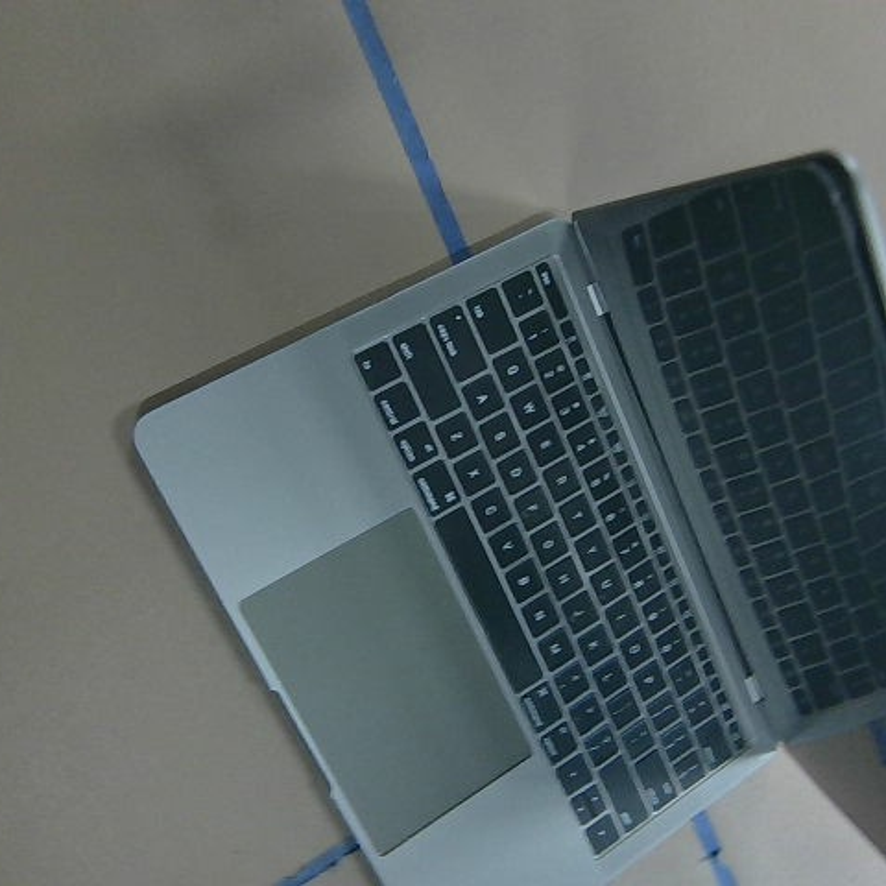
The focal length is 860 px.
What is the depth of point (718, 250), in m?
0.270
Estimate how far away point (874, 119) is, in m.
0.455
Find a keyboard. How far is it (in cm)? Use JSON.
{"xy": [495, 416], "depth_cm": 39.0}
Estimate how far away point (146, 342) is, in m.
0.338
